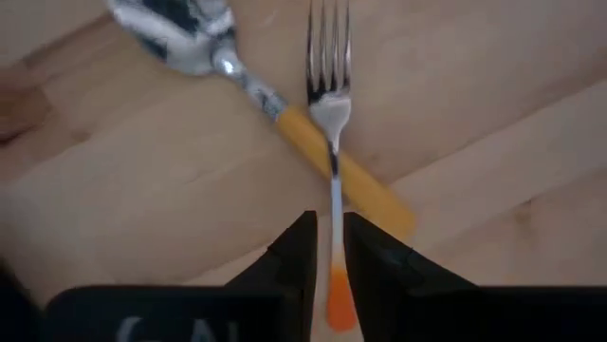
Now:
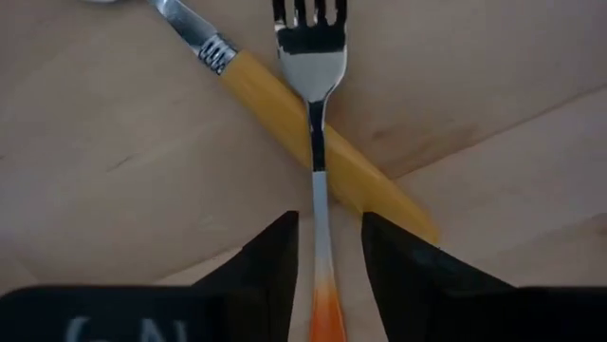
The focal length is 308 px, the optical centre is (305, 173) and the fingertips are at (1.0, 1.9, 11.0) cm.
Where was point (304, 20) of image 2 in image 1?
[323, 87]
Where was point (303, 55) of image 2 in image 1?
[323, 106]
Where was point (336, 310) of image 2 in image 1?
[346, 282]
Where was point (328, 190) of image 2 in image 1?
[342, 194]
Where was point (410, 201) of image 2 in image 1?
[397, 199]
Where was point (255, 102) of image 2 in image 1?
[298, 137]
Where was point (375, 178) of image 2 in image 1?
[372, 186]
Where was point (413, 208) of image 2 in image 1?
[400, 203]
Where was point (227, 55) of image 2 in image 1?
[279, 107]
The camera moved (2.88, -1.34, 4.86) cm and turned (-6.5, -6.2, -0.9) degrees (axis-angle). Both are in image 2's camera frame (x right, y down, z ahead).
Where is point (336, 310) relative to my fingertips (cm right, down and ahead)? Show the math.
In image 1: (346, 282)
Lens distortion: small
Corrected for the turn = (346, 282) rotated by (6.5, 6.2, 0.9) degrees = (377, 247)
Disparity in y = 247 - 310 = -63 px
Pixels from centre = 247 - 173 = 74 px
Depth = (focal length * move down - pixels from centre * move ahead) / disparity = (308 * (-1.34) - 74 * 4.86) / (-63) = (-412.72 - 359.64) / (-63) = -772.36 / (-63) = 12.3 cm
Right of the camera = (x - centre x) * depth / focal length = (336 - 305) * 12.3 / 308 = 1.2 cm
Down from the camera = (y - centre y) * depth / focal length = (310 - 173) * 12.3 / 308 = 5.5 cm
Offset = (right, down, depth) - fingertips = (1.2, 5.5, 12.3) - (1.0, 1.9, 11.0) = (0.2, 3.6, 1.3) cm
Between the fingers? no
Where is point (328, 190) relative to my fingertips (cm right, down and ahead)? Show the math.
In image 1: (342, 194)
Lens distortion: small
Corrected for the turn = (342, 194) rotated by (6.5, 6.2, 0.9) degrees = (376, 160)
Disparity in x = 376 - 328 = 48 px
Pixels from centre = 376 - 305 = 71 px
Depth = (focal length * move right - pixels from centre * move ahead) / disparity = (308 * 2.88 - 71 * 4.86) / 48 = (887.04 - 345.06) / 48 = 541.98 / 48 = 11.3 cm
Right of the camera = (x - centre x) * depth / focal length = (328 - 305) * 11.3 / 308 = 0.8 cm
Down from the camera = (y - centre y) * depth / focal length = (190 - 173) * 11.3 / 308 = 0.6 cm
Offset = (right, down, depth) - fingertips = (0.8, 0.6, 11.3) - (1.0, 1.9, 11.0) = (-0.2, -1.3, 0.3) cm
Between the fingers? maybe
